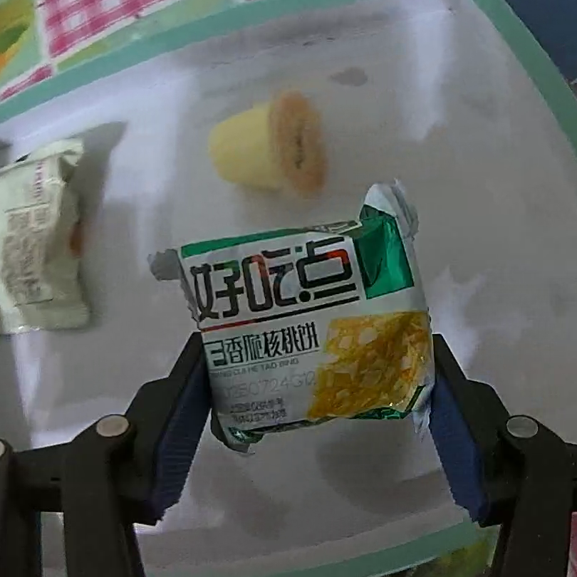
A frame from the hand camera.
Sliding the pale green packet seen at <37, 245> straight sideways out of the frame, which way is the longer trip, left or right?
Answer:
right
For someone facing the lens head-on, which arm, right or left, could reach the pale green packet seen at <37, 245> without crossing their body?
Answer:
right
